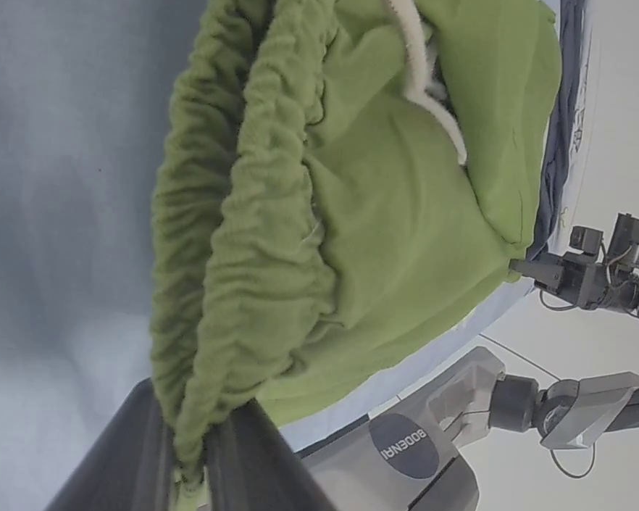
| distance camera to the point at (91, 147) (cm) | 8.4 |
| the point at (114, 315) observed depth (cm) | 10.7 |
| the point at (61, 26) vs the point at (478, 420) farther | point at (478, 420) |
| the point at (163, 87) z-depth (cm) | 9.4 |
